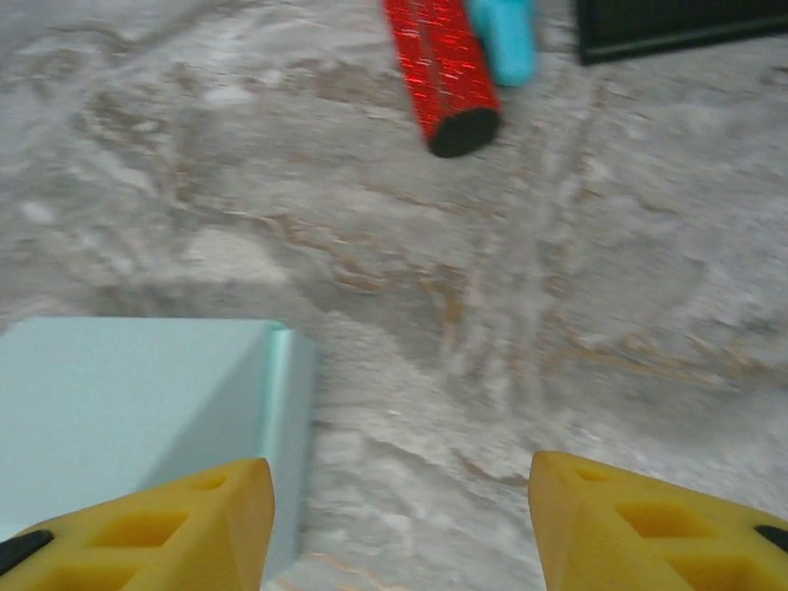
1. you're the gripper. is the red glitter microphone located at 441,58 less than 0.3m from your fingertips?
yes
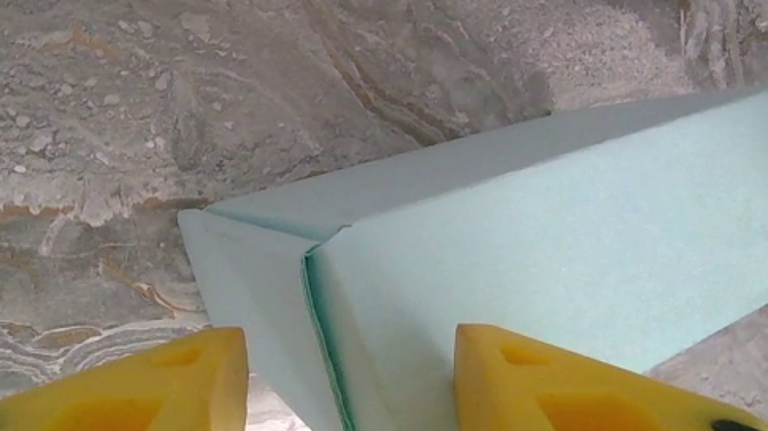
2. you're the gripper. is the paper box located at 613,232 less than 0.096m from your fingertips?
yes
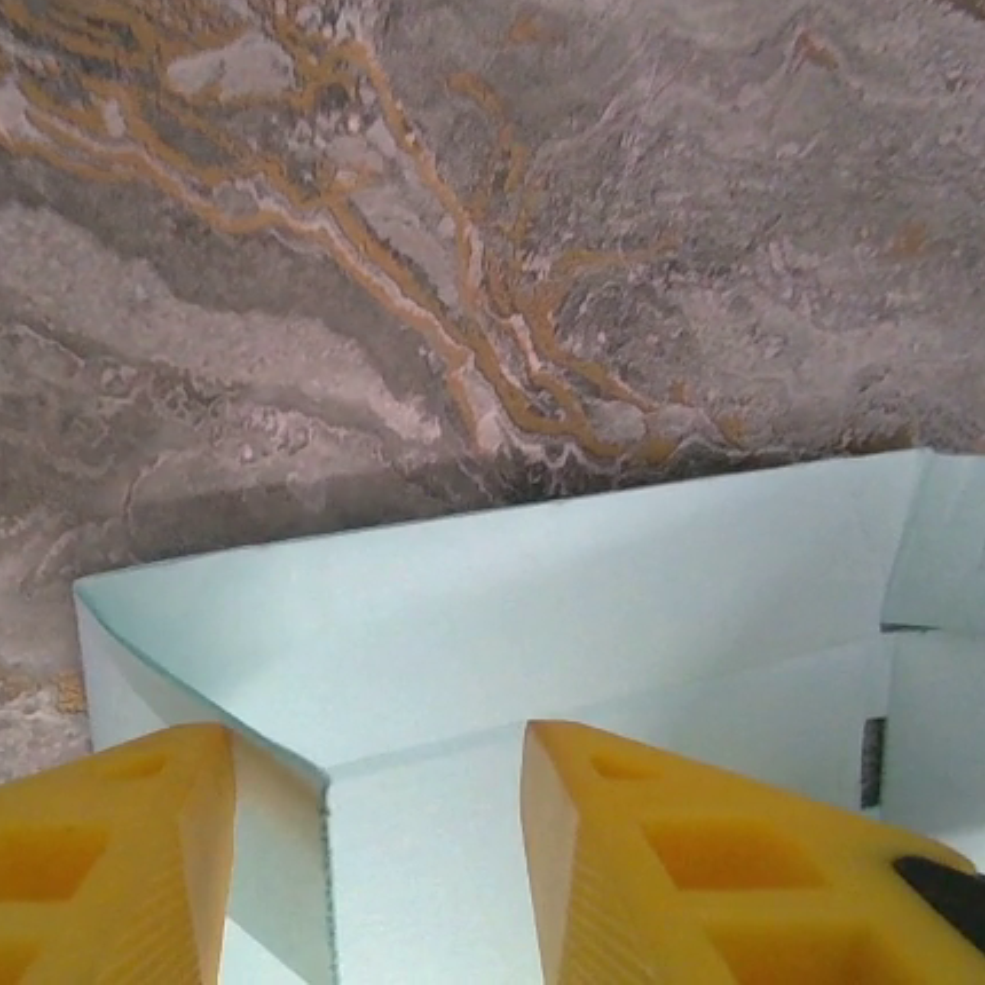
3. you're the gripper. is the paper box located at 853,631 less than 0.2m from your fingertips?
yes
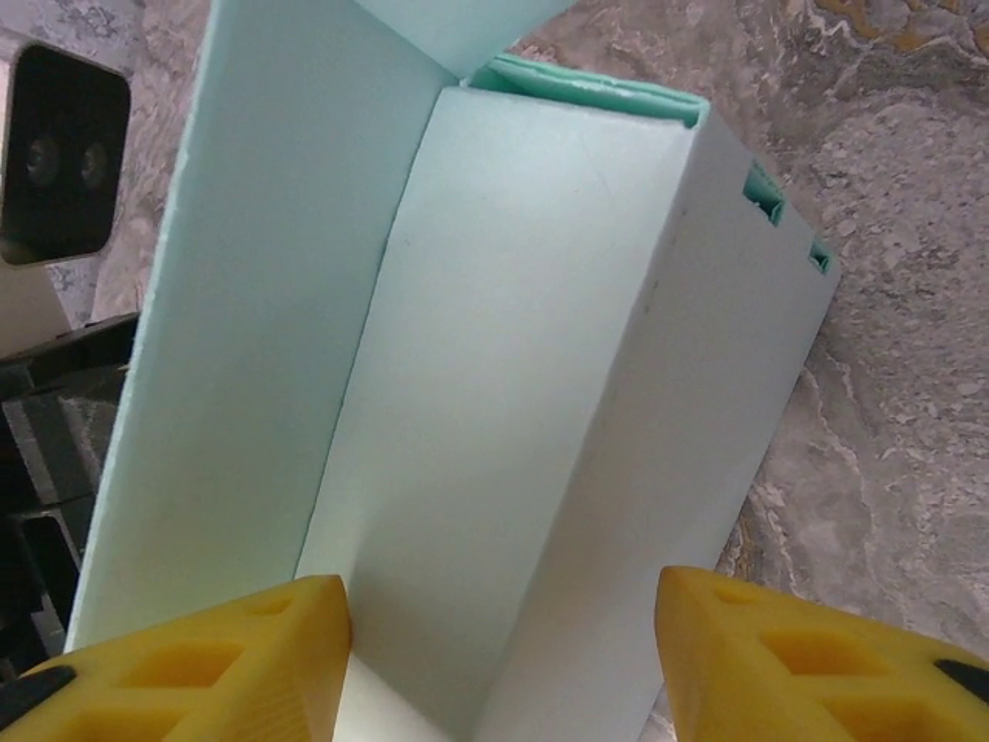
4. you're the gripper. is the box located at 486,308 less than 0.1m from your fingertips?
yes
